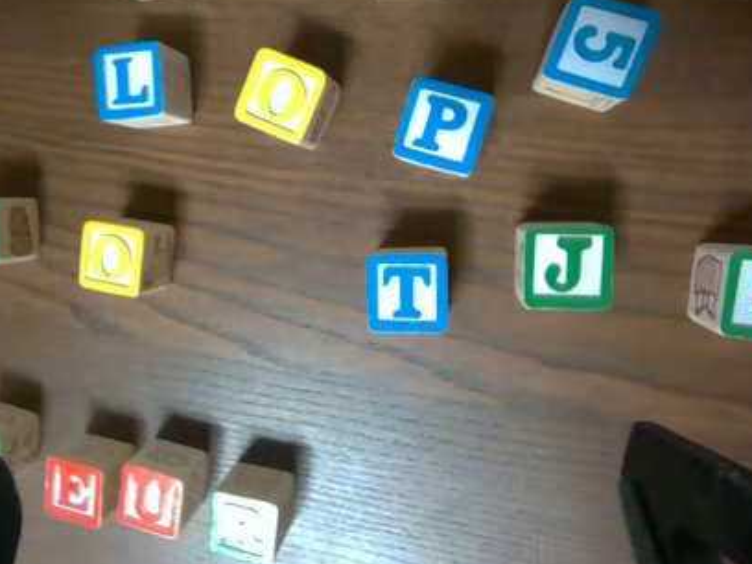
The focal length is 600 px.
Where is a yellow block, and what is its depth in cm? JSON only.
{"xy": [111, 240], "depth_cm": 25.7}
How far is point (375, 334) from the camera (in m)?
0.264
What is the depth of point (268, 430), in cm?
28.3
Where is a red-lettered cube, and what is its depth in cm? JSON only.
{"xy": [164, 472], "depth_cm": 26.7}
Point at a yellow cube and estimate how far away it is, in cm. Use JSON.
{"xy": [288, 102], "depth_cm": 23.1}
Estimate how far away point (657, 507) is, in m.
0.086
